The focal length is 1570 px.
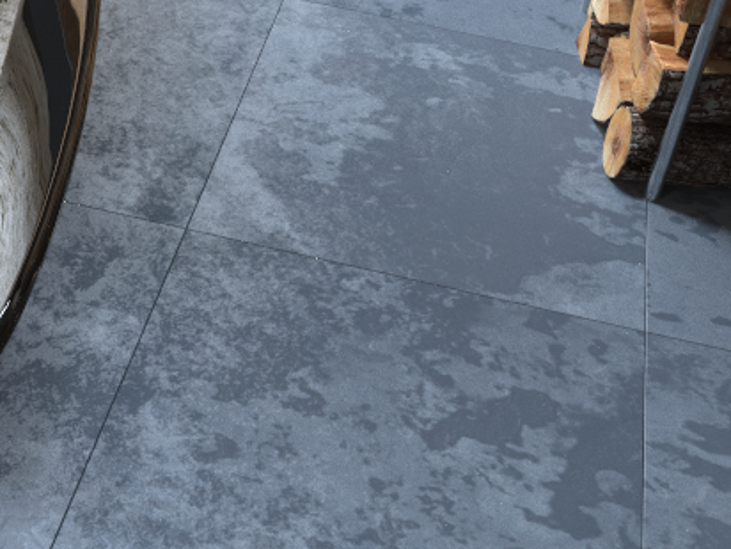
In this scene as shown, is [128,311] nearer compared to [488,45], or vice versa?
[128,311]

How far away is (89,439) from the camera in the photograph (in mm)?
1712

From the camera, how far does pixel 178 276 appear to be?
77.7 inches

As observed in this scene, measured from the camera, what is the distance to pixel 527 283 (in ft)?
6.86

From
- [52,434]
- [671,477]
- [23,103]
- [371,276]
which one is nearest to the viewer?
[23,103]

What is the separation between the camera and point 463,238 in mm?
2146

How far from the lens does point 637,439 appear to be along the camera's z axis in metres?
1.88

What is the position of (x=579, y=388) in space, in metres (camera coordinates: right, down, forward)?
(0.25, 0.14, 1.93)

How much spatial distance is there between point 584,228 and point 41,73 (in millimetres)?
1467

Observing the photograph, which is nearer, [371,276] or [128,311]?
[128,311]

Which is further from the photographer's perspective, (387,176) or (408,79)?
(408,79)

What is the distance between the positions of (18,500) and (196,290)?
0.43m

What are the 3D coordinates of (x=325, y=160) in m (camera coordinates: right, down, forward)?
(-0.06, -0.16, 2.24)

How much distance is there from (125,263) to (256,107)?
447mm

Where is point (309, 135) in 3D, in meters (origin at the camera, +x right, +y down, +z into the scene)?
(-0.08, -0.20, 2.29)

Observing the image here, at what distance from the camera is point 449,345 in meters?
1.96

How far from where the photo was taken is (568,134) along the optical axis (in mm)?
2411

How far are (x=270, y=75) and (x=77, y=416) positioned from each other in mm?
836

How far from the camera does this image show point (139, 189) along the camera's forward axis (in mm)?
2112

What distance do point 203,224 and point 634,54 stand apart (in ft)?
2.32

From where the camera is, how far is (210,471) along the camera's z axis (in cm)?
171

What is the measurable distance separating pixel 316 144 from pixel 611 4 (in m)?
0.54

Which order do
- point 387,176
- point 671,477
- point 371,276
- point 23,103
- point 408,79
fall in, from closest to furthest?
point 23,103, point 671,477, point 371,276, point 387,176, point 408,79
